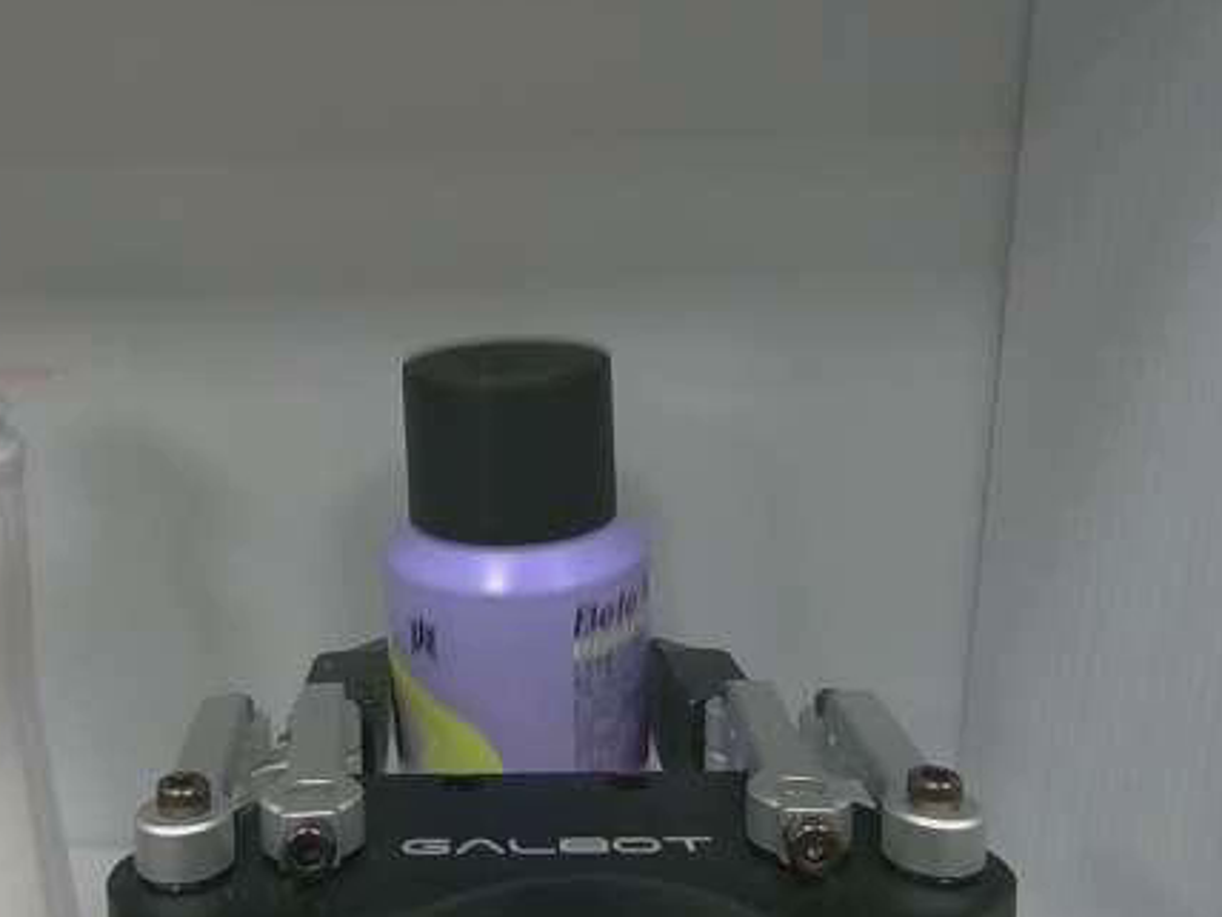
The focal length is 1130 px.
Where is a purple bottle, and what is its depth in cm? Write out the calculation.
Location: (518, 575)
Edge pixels: (389, 557), (646, 557)
Size in pixels = 646 - 389 = 257 px
True size ~ 4.2 cm
Distance from the camera = focal length * true size / size in pixels = 1130 * 4.2 / 257 = 18.5 cm
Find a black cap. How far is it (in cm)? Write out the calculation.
Location: (509, 418)
Edge pixels: (406, 447), (611, 438)
Size in pixels = sqrt((611 - 406)**2 + (447 - 438)**2) = 205 px
True size ~ 3.3 cm
Distance from the camera = focal length * true size / size in pixels = 1130 * 3.3 / 205 = 18.2 cm
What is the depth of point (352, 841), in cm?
13.2
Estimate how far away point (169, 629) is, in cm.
24.9
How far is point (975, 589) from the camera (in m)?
0.24
